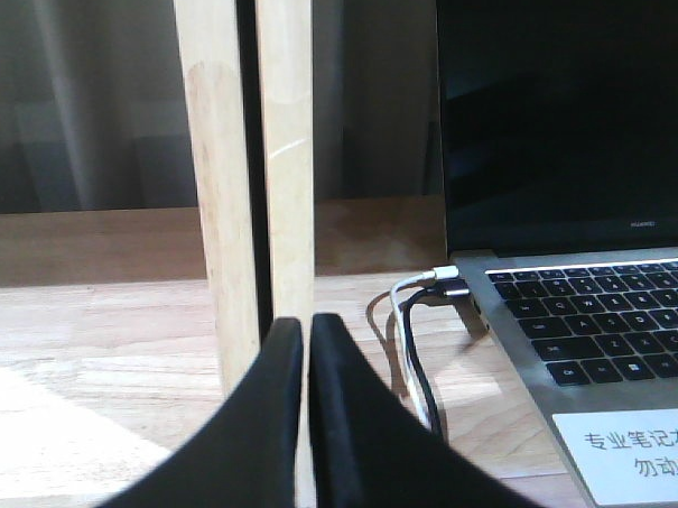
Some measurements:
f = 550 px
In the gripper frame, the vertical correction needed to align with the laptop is 2.9 cm up.
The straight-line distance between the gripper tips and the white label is 22.8 cm.
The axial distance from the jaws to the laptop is 32.3 cm.
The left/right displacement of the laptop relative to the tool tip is 19.3 cm right.
